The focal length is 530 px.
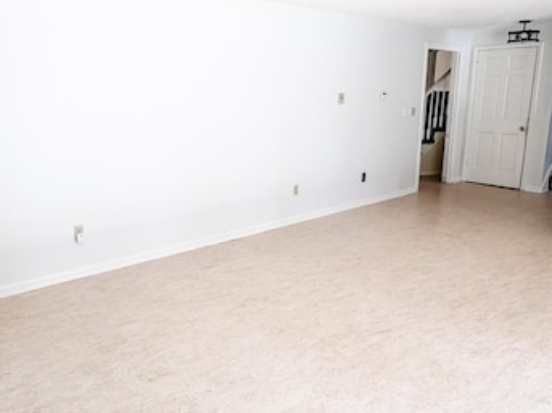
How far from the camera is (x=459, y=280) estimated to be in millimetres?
4376

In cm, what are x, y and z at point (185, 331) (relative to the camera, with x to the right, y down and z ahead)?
(-57, 80, 325)

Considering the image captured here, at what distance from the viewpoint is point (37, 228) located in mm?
3771

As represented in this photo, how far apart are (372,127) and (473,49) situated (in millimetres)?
2413

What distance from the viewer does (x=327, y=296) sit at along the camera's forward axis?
13.0 ft

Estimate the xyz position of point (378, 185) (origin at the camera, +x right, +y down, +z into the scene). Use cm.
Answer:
(129, -24, 724)

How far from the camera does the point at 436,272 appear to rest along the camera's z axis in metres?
4.55

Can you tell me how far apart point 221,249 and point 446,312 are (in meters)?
2.09

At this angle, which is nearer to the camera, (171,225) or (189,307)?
(189,307)

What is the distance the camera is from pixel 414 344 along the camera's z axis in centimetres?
322

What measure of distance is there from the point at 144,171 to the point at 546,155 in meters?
5.82

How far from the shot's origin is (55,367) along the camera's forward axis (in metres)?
2.71

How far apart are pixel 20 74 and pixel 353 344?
2868 millimetres

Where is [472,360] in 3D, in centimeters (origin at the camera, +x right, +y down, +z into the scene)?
(107, 87, 307)

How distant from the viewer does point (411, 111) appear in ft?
24.6

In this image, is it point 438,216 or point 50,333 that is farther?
point 438,216

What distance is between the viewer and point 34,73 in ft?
11.9

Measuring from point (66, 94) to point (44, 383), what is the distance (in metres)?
2.22

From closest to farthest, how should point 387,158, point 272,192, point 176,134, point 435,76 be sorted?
point 176,134
point 272,192
point 387,158
point 435,76

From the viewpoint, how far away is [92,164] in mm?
4039

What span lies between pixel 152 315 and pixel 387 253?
244cm

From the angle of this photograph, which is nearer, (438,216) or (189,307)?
(189,307)

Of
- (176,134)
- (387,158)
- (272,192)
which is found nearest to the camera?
(176,134)
